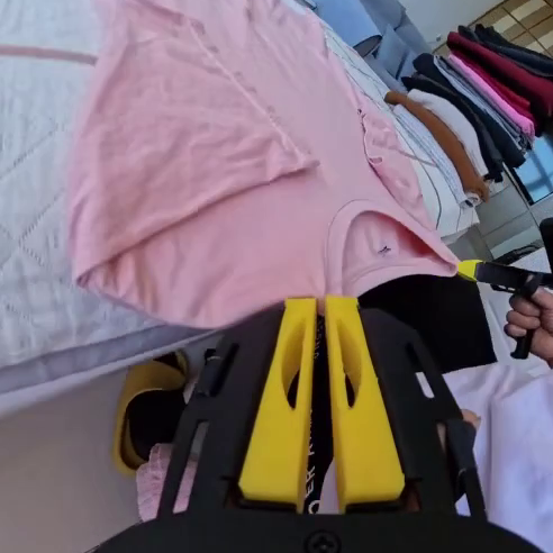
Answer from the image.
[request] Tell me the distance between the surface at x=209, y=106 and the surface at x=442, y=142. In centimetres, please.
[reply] 67.5
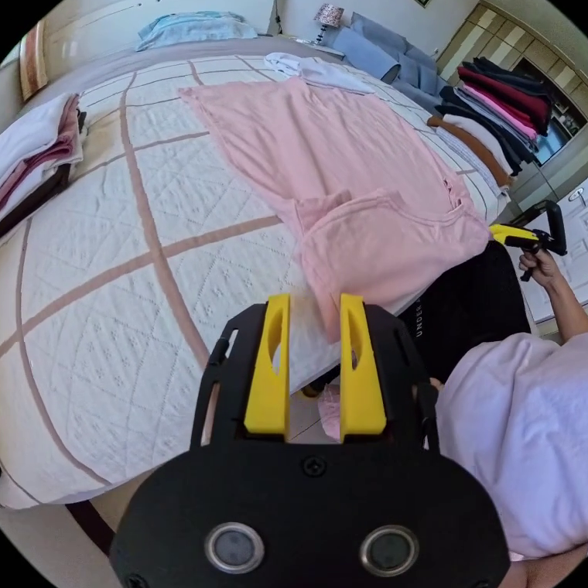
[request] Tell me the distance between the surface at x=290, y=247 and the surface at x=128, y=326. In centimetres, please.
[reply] 15.7
